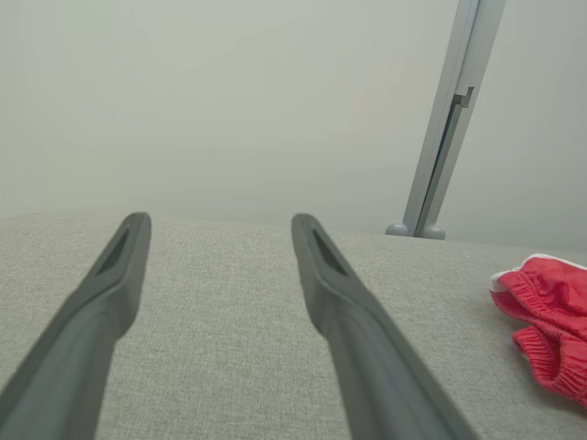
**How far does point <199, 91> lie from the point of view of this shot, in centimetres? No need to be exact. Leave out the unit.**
63

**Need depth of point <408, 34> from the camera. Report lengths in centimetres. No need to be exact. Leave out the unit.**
60

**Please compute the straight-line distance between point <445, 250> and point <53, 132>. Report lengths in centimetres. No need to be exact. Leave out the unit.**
71

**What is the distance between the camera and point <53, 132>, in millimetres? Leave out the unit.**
659

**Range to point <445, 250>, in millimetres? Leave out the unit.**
439

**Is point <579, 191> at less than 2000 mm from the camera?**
Yes.

